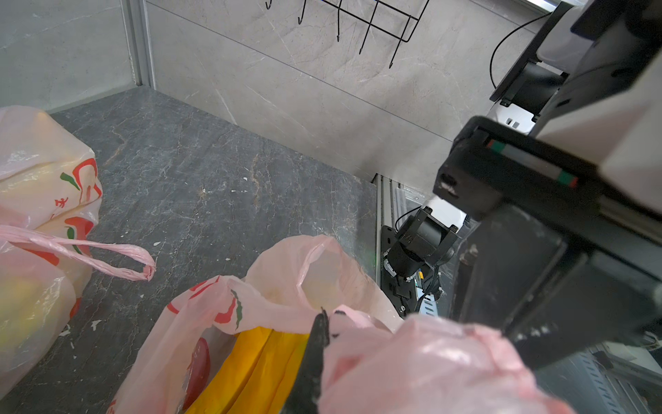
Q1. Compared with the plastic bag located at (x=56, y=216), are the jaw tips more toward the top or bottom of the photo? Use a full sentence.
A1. The jaw tips are nearer the bottom of the photo than the plastic bag located at (x=56, y=216).

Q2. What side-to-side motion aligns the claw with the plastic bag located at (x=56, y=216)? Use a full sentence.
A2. The lateral move that lines the hand up with the plastic bag located at (x=56, y=216) is 0.281m left.

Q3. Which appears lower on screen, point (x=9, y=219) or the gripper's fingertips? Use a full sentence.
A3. The gripper's fingertips are lower in the picture.

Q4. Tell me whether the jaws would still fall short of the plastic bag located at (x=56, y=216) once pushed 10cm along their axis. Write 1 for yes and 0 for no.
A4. 1

